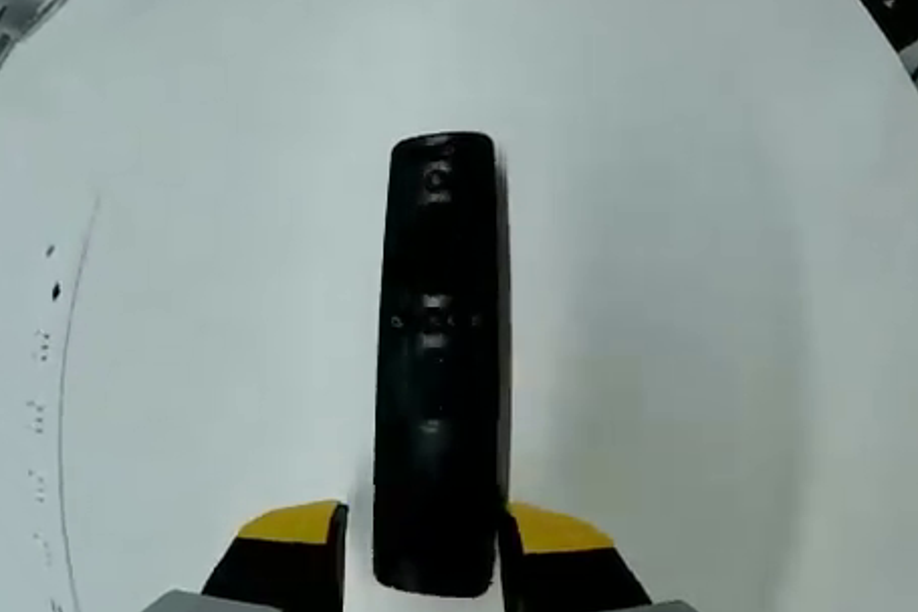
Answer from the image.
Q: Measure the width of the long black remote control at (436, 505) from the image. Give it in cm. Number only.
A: 4.0
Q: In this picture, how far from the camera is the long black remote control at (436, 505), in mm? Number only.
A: 121
